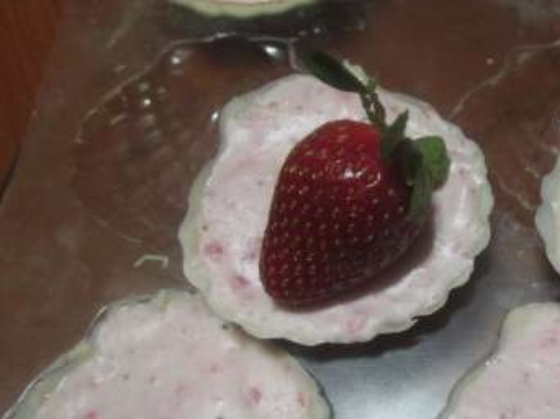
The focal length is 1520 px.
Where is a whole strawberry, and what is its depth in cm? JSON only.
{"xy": [346, 198], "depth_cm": 28.0}
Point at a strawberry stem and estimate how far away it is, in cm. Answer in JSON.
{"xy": [393, 138], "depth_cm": 27.3}
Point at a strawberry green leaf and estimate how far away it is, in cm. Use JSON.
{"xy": [333, 72], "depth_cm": 27.6}
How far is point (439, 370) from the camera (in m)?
0.31
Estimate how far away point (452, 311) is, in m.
0.31
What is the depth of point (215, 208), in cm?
30.8
